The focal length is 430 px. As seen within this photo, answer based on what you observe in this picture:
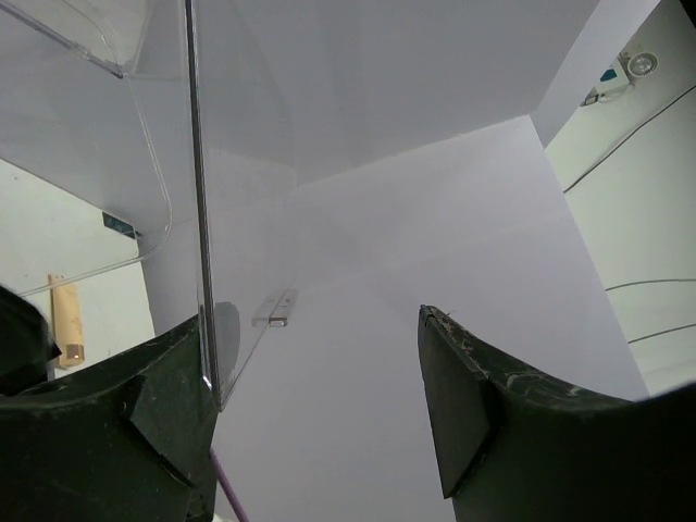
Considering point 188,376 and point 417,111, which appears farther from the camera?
point 417,111

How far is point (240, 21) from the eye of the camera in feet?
1.71

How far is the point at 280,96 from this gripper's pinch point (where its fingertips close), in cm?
61.2

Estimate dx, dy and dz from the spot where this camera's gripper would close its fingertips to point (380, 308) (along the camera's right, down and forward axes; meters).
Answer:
(0.092, 0.076, 0.775)

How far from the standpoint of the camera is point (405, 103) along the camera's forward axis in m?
0.80

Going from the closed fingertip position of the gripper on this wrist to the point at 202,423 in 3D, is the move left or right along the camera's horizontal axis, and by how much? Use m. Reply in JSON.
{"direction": "left", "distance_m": 0.033}

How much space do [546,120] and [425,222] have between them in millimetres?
678

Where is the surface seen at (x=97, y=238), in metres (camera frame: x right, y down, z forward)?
(-0.458, -0.050, 0.799)

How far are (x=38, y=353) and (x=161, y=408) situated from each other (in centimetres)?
18.7

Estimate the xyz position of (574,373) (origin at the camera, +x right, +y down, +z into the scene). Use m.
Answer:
(0.474, 0.219, 0.855)

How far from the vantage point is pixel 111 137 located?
64.3 cm

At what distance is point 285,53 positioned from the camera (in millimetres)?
595

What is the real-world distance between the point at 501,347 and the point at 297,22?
0.70 metres

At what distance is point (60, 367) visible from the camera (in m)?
0.61

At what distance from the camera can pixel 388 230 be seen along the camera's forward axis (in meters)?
0.96

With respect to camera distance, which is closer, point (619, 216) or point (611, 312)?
point (611, 312)

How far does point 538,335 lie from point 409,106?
531mm

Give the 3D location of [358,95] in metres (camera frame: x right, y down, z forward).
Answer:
(0.032, -0.294, 0.735)

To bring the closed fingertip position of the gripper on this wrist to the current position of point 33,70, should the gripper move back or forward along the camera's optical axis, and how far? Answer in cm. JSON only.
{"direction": "forward", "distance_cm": 34.0}

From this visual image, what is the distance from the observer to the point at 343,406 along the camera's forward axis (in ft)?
2.94

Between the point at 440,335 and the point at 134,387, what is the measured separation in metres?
0.07

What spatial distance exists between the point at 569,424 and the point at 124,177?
0.84 m

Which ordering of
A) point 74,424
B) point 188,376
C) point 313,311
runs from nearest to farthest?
point 74,424
point 188,376
point 313,311

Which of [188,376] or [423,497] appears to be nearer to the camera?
[188,376]

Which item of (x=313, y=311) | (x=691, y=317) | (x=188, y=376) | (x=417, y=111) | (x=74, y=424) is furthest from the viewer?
(x=691, y=317)

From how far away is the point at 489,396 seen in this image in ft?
0.25

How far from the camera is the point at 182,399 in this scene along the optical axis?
0.10 meters
